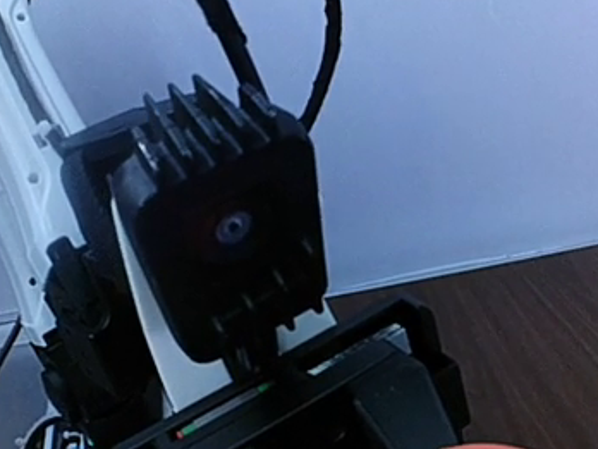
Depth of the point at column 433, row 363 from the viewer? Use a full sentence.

From the viewpoint of this photo, the point at column 433, row 363 is 0.163m away.

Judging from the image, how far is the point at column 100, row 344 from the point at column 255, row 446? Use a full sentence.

As the crow flies, the point at column 100, row 344 to the point at column 255, row 446 is 0.138m.

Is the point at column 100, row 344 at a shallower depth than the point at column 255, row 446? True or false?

False.

